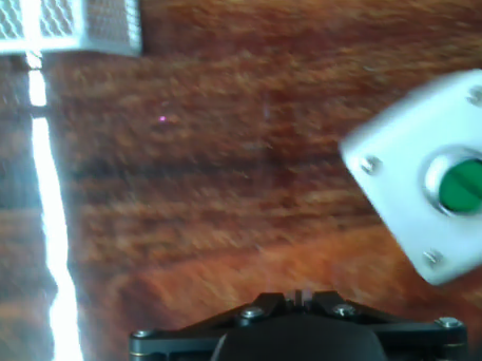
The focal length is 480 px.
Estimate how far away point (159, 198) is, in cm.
28.4
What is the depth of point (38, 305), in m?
0.297
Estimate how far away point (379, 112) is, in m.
0.273
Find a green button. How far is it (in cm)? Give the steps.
Pixel: (468, 181)
Endpoints: (454, 212), (479, 161)
Apparent span = √((479 − 454)² + (212 − 161)²) = 57 px
Real span ≈ 2.3 cm
Depth = focal length × real span ÷ apparent span = 480 × 2.3 ÷ 57 = 19.4 cm
